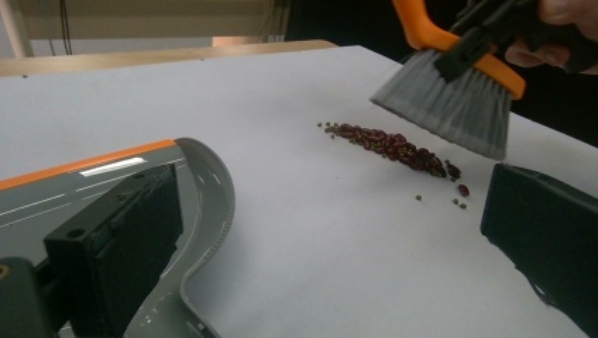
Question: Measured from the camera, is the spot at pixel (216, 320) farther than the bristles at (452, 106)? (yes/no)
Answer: no

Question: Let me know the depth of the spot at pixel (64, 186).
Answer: ~200 millimetres

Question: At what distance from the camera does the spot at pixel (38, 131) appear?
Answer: ~244 millimetres

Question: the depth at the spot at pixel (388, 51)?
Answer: ~1039 millimetres

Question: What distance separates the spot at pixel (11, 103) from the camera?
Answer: ~266 millimetres

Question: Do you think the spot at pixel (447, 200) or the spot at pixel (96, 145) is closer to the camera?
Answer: the spot at pixel (96, 145)

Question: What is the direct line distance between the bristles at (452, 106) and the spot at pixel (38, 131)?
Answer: ~336 millimetres

